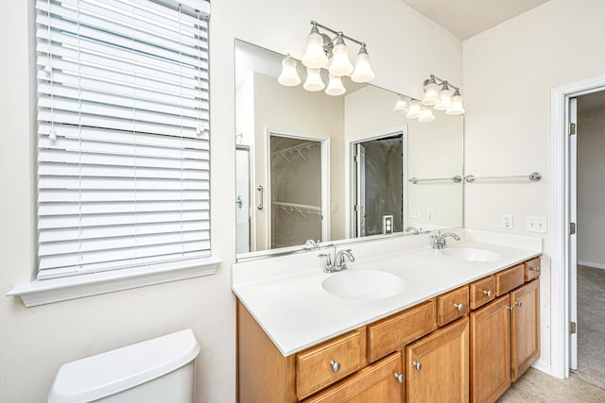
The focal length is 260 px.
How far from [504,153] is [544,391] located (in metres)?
1.67

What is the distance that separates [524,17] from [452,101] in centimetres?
78

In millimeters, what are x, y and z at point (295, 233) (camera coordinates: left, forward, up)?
(39, 1440, -179)

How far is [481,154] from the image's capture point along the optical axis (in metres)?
2.21

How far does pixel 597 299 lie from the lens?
2941 millimetres

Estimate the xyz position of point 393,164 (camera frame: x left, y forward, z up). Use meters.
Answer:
(-0.68, 1.92, 0.27)

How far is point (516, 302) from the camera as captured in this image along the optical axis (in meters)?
1.62

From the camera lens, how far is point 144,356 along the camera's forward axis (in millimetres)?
876

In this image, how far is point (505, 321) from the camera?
5.06ft

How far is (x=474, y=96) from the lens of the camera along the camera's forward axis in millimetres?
2258

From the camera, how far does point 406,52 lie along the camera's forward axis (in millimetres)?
1897

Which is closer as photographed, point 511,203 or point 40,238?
point 40,238

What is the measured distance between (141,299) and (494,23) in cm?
301

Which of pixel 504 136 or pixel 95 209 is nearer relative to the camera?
pixel 95 209

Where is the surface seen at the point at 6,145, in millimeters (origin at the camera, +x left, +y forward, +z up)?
(937, 818, 176)

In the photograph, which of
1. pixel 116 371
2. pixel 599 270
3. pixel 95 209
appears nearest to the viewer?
pixel 116 371

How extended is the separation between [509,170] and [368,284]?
1.59m

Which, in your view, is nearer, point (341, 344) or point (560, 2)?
point (341, 344)

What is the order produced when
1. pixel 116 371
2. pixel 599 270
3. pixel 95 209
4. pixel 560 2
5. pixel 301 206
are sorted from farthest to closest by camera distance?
pixel 599 270 > pixel 560 2 > pixel 301 206 > pixel 95 209 > pixel 116 371

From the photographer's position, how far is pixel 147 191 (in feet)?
3.43

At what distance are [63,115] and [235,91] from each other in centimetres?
65

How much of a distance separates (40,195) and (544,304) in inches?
116

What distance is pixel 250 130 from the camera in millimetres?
1297
